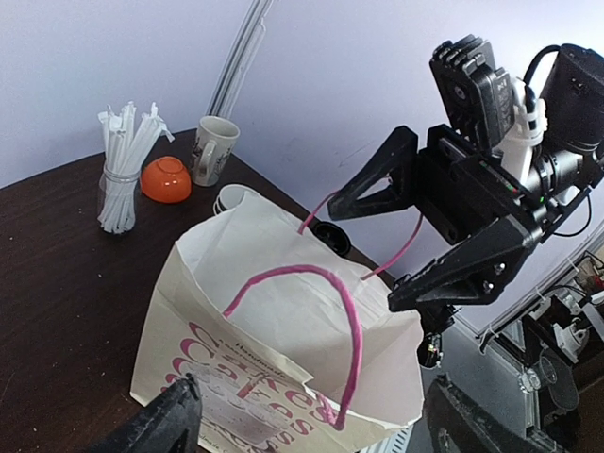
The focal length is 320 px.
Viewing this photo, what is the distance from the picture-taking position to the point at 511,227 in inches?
5.46

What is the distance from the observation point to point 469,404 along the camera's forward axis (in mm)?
70

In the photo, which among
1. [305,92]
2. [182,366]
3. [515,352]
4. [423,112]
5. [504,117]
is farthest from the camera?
[515,352]

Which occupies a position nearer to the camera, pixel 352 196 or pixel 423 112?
pixel 352 196

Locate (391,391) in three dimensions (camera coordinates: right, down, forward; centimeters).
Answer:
(6.7, 13.0, 23.8)

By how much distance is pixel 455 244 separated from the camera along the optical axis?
0.681 ft

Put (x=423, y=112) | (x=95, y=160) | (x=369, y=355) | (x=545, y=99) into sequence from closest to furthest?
1. (x=545, y=99)
2. (x=369, y=355)
3. (x=95, y=160)
4. (x=423, y=112)

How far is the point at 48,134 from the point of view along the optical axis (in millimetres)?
451

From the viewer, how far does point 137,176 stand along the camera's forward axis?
0.434 metres

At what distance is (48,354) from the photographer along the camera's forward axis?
0.293 metres

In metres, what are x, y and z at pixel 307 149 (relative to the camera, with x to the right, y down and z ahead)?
(-0.010, -0.228, 0.815)

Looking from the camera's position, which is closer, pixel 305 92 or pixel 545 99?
pixel 545 99

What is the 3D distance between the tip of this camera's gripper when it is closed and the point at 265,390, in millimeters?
132

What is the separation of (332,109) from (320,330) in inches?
23.49

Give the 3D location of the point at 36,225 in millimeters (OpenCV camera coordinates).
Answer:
(-466, -19, 398)

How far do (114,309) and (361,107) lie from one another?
663 mm

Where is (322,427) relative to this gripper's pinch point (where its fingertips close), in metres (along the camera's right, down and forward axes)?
(0.007, 0.089, 0.111)

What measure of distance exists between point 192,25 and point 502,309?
3.443 ft

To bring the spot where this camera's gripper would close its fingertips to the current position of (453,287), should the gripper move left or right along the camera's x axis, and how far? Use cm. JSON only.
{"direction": "right", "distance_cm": 8.3}

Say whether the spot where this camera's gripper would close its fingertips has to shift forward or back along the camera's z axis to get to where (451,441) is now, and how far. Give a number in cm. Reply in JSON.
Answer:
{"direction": "back", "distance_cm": 1.9}

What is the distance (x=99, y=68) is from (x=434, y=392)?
0.701m

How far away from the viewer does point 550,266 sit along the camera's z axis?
0.634 meters

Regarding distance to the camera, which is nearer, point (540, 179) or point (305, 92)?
point (540, 179)

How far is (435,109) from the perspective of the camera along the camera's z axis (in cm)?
64.1

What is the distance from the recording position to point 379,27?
61.4cm

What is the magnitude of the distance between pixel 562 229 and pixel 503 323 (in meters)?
0.295
